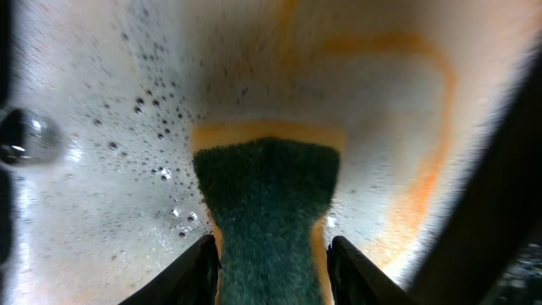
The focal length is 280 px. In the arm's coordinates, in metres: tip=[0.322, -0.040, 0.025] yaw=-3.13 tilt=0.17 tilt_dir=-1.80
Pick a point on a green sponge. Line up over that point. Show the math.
Green sponge: pixel (267, 203)
Spot straight below the gripper: (268, 221)
Offset right in the picture ≈ -0.001 m
Offset up in the picture ≈ 0.008 m
Picture right, in the arm's axes = (cos(yaw), sin(yaw)) = (cos(-3.13), sin(-3.13)) = (-1.000, -0.012)
Picture up, in the arm's axes = (-sin(yaw), cos(yaw)) = (0.012, -1.000)
Move = offset right · picture right + offset up · picture up = -0.001 · (-1.000, -0.012) + 0.008 · (0.012, -1.000) = (0.001, -0.008) m
Target = tip + move = (0.322, -0.040) + (0.001, -0.008) = (0.323, -0.048) m
Length of the move = √(0.001² + (-0.008)²) = 0.008 m
Lined up before the move (within 0.02 m)? 0.008 < 0.02, so yes
